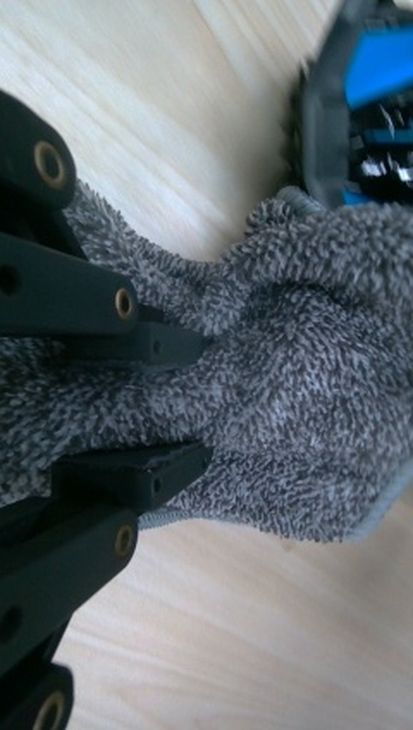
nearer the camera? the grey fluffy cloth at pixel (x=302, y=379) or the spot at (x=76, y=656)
the grey fluffy cloth at pixel (x=302, y=379)

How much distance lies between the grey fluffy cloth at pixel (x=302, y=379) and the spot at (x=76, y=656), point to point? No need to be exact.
about 131 mm

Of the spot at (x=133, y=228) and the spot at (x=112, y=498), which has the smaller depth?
the spot at (x=112, y=498)

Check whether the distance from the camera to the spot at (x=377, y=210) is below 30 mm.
nope

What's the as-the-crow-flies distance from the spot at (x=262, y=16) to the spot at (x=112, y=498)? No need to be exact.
about 141 mm

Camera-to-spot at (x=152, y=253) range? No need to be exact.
about 92 mm

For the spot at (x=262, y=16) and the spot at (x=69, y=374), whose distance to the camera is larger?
the spot at (x=262, y=16)

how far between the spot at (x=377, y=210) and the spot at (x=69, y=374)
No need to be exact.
about 72 mm

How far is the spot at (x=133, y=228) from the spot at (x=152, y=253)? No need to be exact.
about 26 mm

